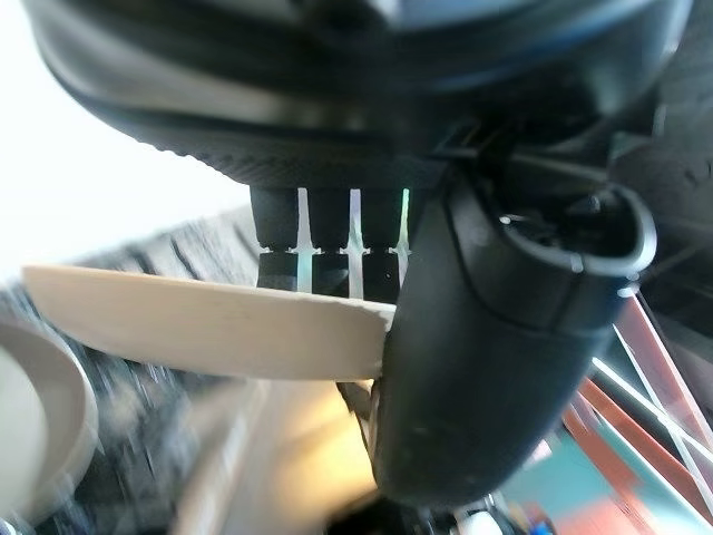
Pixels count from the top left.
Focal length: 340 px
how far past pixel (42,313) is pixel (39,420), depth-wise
by 0.233 meters
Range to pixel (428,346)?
About 0.065 meters.
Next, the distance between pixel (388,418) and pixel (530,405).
Somewhere around 0.034 meters.
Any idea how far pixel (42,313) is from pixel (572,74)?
Around 0.137 meters.
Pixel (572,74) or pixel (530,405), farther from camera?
Pixel (530,405), it's more distant.
